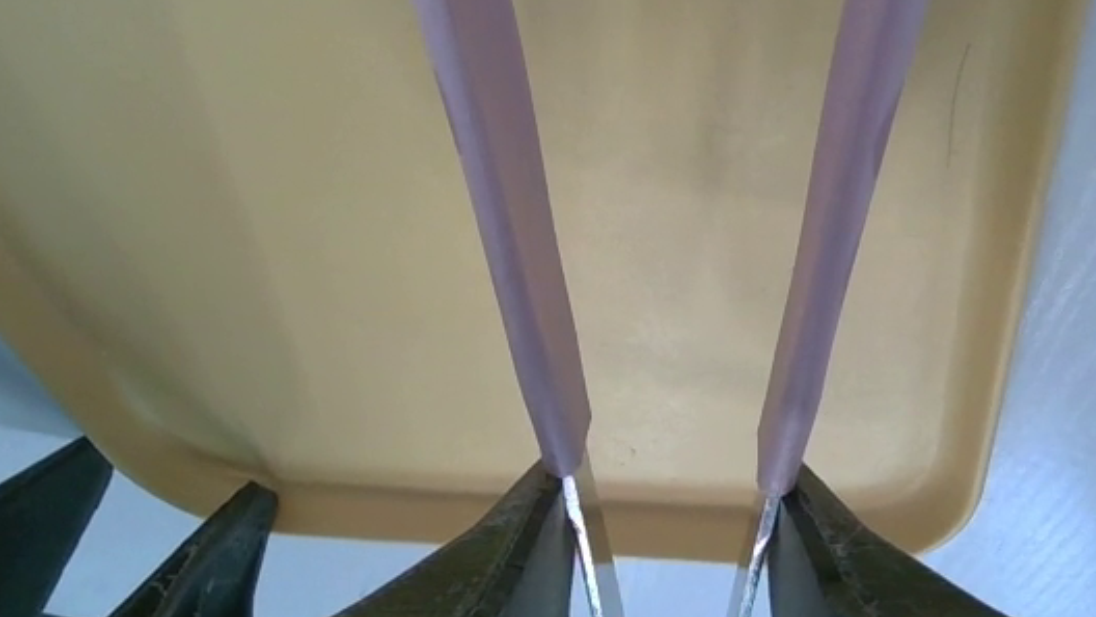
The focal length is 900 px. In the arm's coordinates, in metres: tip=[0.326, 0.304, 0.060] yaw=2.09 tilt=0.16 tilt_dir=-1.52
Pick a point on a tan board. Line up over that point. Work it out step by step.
Tan board: at (115, 86)
Spot straight below the gripper: (705, 284)
Offset right in the picture ≈ -0.113 m
Offset up in the picture ≈ 0.034 m
Picture right, in the arm's axes = (cos(yaw), sin(yaw)) = (cos(2.09), sin(2.09)) = (-0.496, 0.868)
Picture up, in the arm's axes = (-sin(yaw), cos(yaw)) = (-0.868, -0.496)
Move = offset right · picture right + offset up · picture up = -0.113 · (-0.496, 0.868) + 0.034 · (-0.868, -0.496) = (0.027, -0.115) m
Goal = tip + move = (0.326, 0.304) + (0.027, -0.115) = (0.353, 0.189) m
Length of the move = √(0.027² + (-0.115)²) = 0.118 m
Lined up before moving (within 0.02 m)? 0.118 ≥ 0.02, so no
